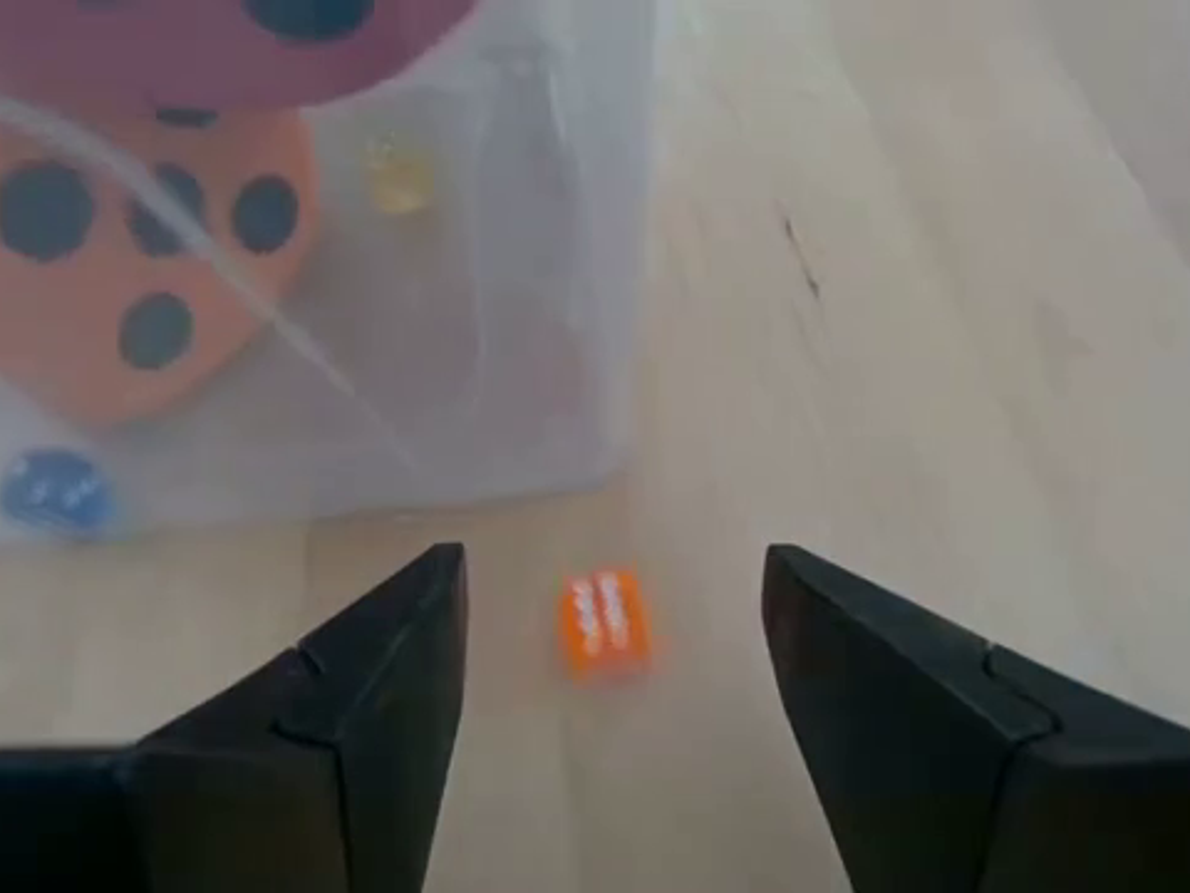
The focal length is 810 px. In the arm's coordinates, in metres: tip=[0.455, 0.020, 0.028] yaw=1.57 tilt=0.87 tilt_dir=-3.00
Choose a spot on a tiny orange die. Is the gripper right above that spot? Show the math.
Tiny orange die: pixel (603, 618)
Going straight down, the gripper lands at: (646, 654)
Error right in the picture ≈ -0.008 m
Error up in the picture ≈ 0.006 m
Picture right, in the arm's axes = (cos(yaw), sin(yaw)) = (cos(1.57), sin(1.57)) = (0.001, 1.000)
Picture up, in the arm's axes = (-sin(yaw), cos(yaw)) = (-1.000, 0.001)
Move = error right × picture right + error up × picture up = -0.008 × (0.001, 1.000) + 0.006 × (-1.000, 0.001) = (-0.006, -0.008) m
New position = tip + move = (0.455, 0.020) + (-0.006, -0.008) = (0.449, 0.012) m
Distance to move = √((-0.006)² + (-0.008)²) = 0.010 m
Lined up (within 0.02 m)? 0.010 < 0.02, so yes
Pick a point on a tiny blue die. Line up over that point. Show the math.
Tiny blue die: pixel (53, 492)
Going straight down, the gripper lands at: (646, 654)
Error right in the picture ≈ -0.129 m
Error up in the picture ≈ 0.039 m
Picture right, in the arm's axes = (cos(yaw), sin(yaw)) = (cos(1.57), sin(1.57)) = (0.001, 1.000)
Picture up, in the arm's axes = (-sin(yaw), cos(yaw)) = (-1.000, 0.001)
Move = error right × picture right + error up × picture up = -0.129 × (0.001, 1.000) + 0.039 × (-1.000, 0.001) = (-0.039, -0.129) m
New position = tip + move = (0.455, 0.020) + (-0.039, -0.129) = (0.416, -0.109) m
Distance to move = √((-0.039)² + (-0.129)²) = 0.135 m
Lined up before moving (within 0.02 m)? 0.135 ≥ 0.02, so no
